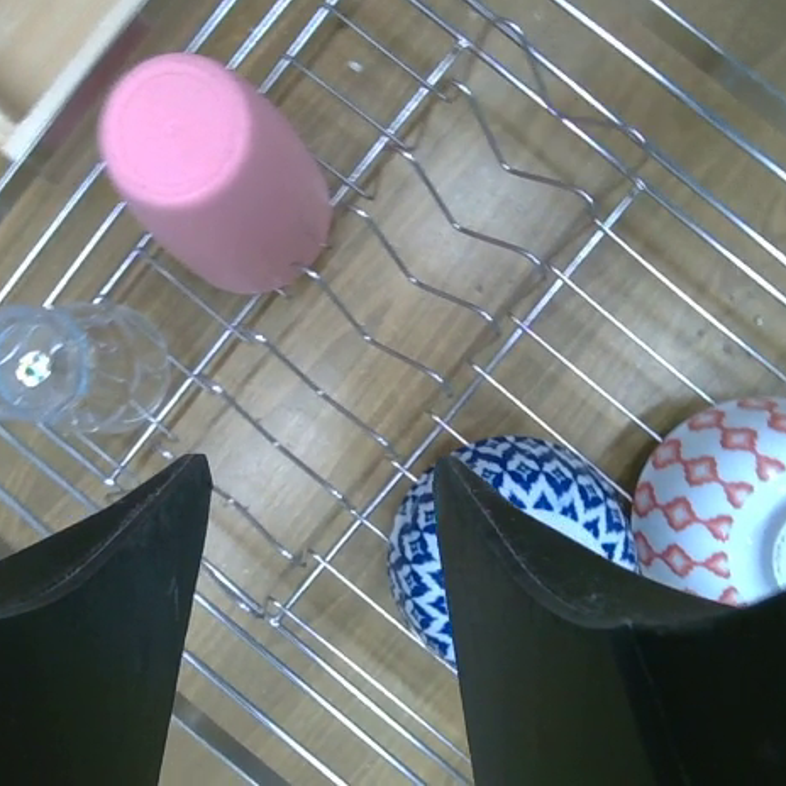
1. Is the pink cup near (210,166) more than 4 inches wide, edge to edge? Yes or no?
No
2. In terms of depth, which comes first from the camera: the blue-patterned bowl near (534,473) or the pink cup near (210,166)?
The pink cup
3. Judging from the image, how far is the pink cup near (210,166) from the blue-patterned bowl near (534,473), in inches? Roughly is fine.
About 7 inches
